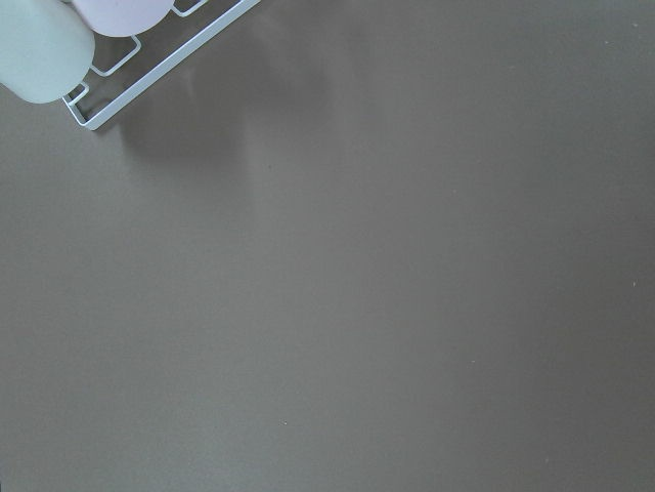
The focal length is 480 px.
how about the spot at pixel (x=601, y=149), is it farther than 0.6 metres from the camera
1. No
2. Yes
1. No
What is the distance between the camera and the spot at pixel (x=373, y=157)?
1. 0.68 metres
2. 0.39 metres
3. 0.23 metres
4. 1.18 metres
2. 0.39 metres
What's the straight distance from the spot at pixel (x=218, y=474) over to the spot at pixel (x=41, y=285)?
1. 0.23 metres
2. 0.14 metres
1. 0.23 metres
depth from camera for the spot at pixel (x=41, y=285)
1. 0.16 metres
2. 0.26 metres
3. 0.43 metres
3. 0.43 metres
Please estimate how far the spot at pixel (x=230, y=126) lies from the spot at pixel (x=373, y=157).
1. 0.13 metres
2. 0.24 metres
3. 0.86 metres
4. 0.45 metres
1. 0.13 metres
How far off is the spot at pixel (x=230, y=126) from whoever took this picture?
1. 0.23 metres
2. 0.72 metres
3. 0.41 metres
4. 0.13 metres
3. 0.41 metres
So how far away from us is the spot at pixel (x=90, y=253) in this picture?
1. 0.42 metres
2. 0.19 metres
1. 0.42 metres
